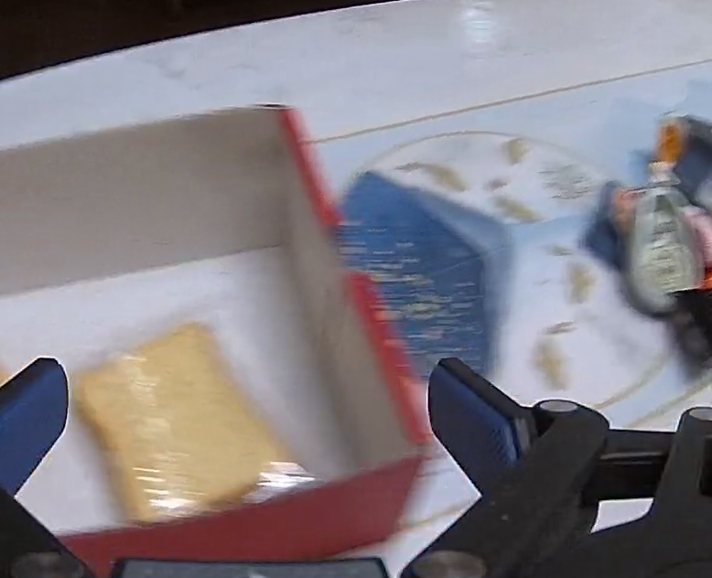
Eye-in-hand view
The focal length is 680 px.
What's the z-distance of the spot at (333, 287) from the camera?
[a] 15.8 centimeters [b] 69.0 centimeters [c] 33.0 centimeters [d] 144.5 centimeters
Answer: [c]
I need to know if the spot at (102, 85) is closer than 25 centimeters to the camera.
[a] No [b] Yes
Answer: [a]
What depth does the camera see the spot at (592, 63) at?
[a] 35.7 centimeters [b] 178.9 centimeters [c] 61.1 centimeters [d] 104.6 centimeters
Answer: [c]
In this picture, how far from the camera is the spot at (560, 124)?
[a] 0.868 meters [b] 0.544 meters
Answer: [b]
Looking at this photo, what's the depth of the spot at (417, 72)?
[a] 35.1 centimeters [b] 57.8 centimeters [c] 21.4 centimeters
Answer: [b]
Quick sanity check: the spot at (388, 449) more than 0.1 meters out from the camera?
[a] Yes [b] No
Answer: [a]
